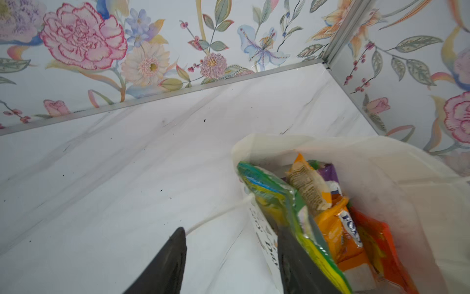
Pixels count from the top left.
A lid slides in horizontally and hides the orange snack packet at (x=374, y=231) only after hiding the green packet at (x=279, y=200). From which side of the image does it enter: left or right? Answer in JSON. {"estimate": "left"}
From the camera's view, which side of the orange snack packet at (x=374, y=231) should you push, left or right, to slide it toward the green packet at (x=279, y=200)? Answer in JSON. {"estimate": "right"}
